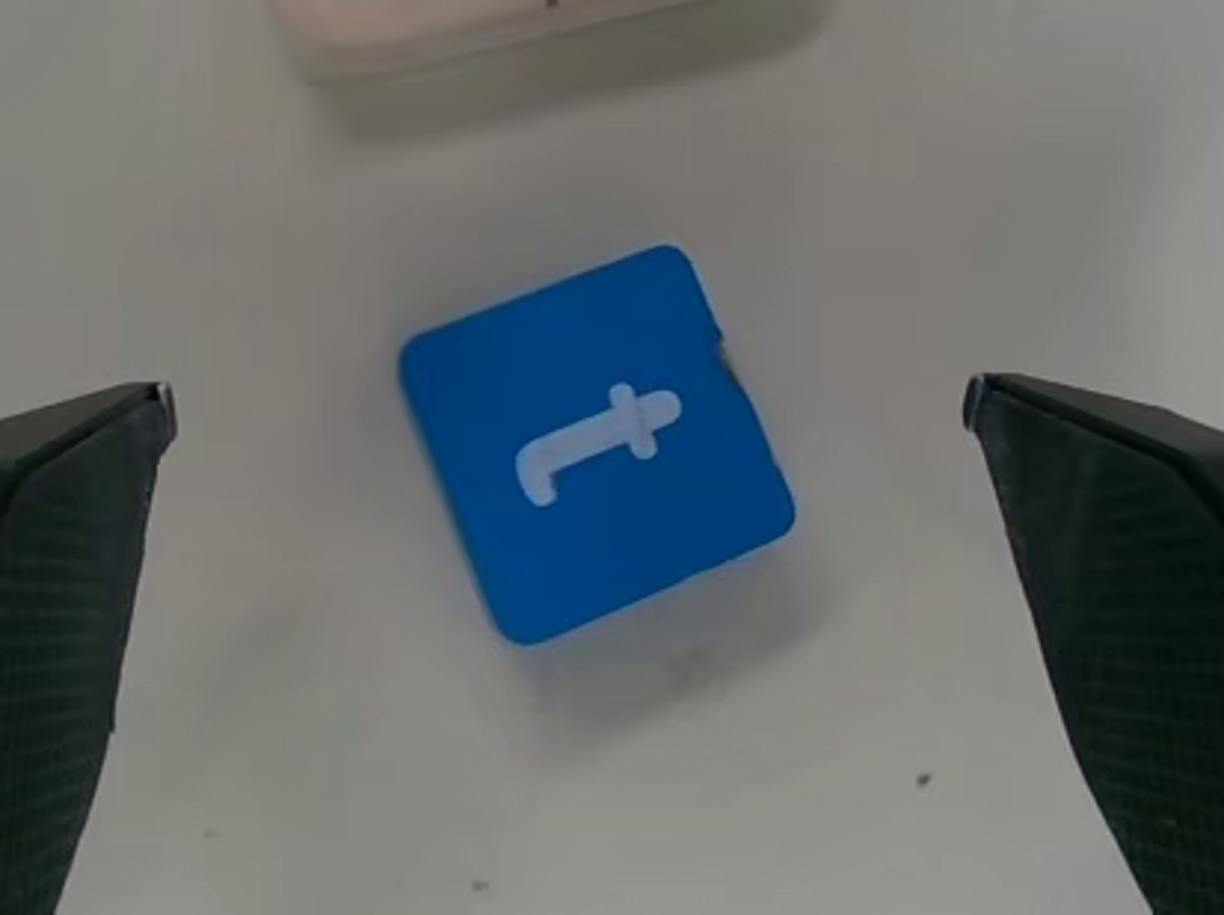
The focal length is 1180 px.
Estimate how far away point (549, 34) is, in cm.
14.8
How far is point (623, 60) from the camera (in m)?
0.154
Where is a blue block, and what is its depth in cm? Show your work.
Position in the image: (600, 448)
Opposite edges: (529, 294), (657, 591)
Size in the image = sqrt((657 - 529)^2 + (591 - 294)^2) = 323 px
Physical size ≈ 3.5 cm
Distance = focal length * physical size / size in the image = 1180 * 3.5 / 323 = 12.8 cm
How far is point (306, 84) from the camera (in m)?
0.149
